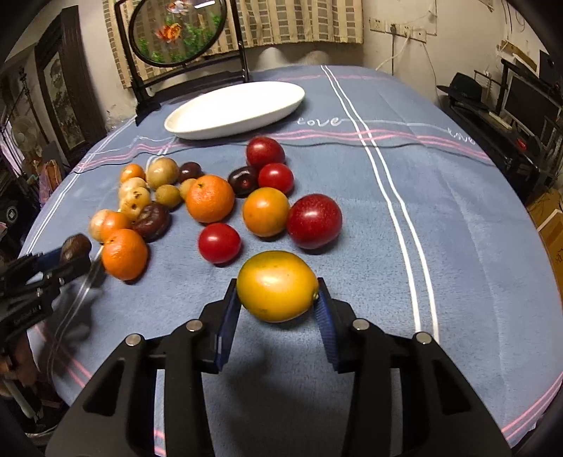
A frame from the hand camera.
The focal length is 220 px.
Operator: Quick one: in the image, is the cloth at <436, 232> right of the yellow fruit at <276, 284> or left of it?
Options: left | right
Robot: right
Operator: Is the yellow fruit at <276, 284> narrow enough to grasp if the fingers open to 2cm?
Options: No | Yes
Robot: No
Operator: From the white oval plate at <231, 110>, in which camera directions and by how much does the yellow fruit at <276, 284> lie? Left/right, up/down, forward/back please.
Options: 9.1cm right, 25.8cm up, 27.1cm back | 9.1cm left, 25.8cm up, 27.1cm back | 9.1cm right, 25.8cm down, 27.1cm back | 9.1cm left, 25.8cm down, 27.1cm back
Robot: 9.1cm right, 25.8cm down, 27.1cm back
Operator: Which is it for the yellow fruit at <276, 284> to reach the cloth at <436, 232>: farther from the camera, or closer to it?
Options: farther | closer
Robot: farther
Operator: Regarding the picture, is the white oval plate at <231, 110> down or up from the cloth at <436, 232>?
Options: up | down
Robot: up
